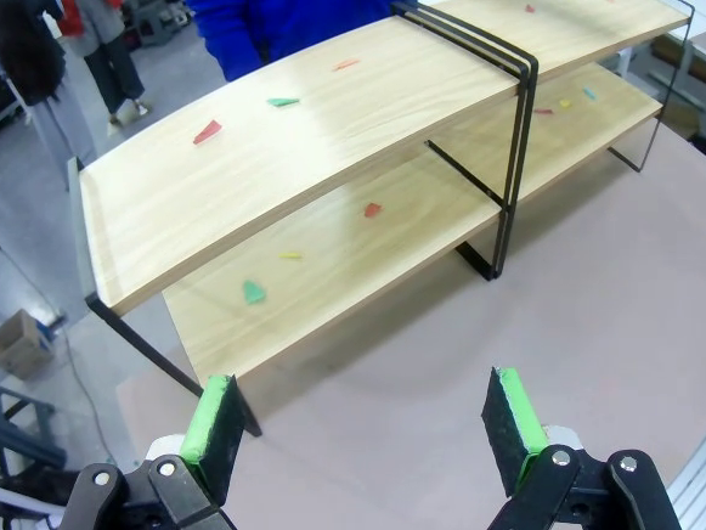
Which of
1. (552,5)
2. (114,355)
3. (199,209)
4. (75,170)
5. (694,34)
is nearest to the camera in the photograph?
(199,209)

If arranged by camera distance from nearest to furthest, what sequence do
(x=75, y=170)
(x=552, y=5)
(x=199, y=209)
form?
(x=199, y=209), (x=75, y=170), (x=552, y=5)

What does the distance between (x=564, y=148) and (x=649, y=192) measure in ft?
0.948

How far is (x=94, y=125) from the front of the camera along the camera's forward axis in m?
2.726

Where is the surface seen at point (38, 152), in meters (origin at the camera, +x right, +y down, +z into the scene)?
(-2.438, -0.866, 2.722)

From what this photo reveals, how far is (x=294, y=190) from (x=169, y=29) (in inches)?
165.21

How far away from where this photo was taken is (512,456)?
0.104 m

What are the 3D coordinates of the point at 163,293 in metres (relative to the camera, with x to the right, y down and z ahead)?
(-0.233, 0.035, 0.509)

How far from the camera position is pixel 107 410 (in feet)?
4.894

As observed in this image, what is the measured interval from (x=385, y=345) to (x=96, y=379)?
1521 mm

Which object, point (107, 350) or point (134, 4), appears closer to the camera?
point (107, 350)

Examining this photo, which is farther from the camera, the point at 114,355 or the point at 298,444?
the point at 114,355

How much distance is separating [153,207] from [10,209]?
3043 mm

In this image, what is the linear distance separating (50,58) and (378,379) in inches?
86.90

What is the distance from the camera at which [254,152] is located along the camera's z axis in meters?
0.347

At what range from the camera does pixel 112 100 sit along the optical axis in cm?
247.6

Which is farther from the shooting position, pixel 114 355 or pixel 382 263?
pixel 114 355

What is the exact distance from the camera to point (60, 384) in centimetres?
158.1

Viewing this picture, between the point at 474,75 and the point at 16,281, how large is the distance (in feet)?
8.550

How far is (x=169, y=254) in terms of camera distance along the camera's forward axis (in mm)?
298

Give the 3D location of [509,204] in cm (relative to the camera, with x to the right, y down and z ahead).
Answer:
(18.6, -7.2, 49.8)

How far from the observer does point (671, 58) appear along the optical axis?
6.499 feet

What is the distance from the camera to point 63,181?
240.5 cm
